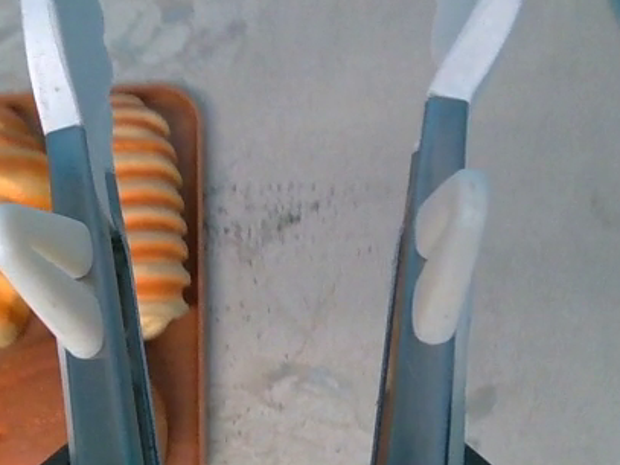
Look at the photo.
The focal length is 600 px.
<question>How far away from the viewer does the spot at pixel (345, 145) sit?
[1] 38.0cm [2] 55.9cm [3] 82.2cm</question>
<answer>[1] 38.0cm</answer>
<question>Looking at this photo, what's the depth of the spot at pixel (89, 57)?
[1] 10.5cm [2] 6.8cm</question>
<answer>[1] 10.5cm</answer>
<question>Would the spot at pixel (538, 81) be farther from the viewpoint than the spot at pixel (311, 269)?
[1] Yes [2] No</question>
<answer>[1] Yes</answer>
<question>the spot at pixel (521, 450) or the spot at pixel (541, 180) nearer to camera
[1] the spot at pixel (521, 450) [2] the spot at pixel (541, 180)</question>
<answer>[1] the spot at pixel (521, 450)</answer>
